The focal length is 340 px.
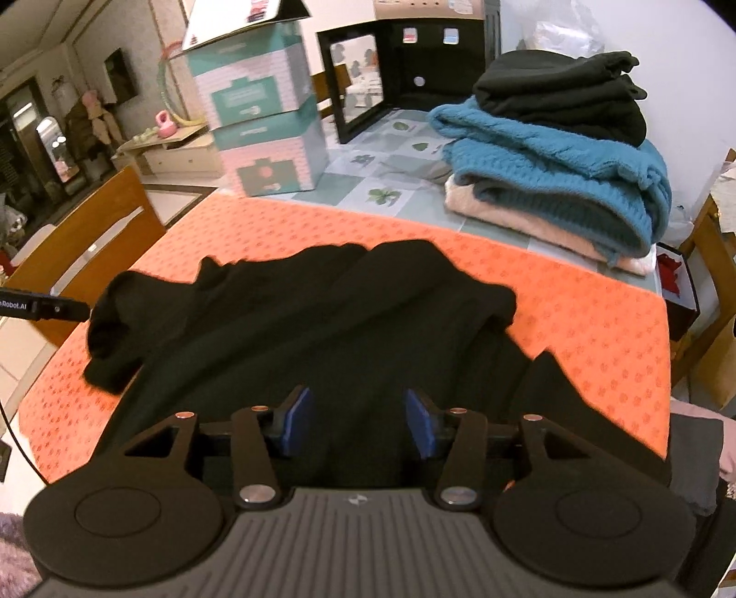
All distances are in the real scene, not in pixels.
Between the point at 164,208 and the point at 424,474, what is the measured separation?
297.9 centimetres

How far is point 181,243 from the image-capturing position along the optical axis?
0.528 metres

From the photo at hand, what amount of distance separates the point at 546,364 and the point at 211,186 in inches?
112.78

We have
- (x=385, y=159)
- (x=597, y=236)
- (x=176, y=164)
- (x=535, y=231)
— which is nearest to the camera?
(x=597, y=236)

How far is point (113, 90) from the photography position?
2.580 meters

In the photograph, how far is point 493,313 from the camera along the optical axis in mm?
310

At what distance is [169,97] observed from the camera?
2.496 m

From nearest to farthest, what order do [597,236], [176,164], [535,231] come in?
[597,236]
[535,231]
[176,164]

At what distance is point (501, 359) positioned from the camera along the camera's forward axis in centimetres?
29.9

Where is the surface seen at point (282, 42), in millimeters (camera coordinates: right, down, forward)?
(-119, -370, 379)

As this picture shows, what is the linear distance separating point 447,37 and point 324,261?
2.160ft

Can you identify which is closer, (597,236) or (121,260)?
(597,236)

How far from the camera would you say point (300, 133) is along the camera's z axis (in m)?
0.496

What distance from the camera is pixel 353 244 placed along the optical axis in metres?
0.431

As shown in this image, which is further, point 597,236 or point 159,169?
point 159,169

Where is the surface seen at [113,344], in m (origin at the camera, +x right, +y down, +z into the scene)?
(-0.330, 0.056, 0.351)

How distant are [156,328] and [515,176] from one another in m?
0.471

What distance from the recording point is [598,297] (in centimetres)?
34.2

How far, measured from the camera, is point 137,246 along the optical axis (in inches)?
26.26

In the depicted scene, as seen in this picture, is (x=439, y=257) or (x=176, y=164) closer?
(x=439, y=257)

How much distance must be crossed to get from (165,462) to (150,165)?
3838mm

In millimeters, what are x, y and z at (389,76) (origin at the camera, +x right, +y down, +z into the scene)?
(60, -591, 768)

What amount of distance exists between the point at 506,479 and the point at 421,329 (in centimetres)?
16.5
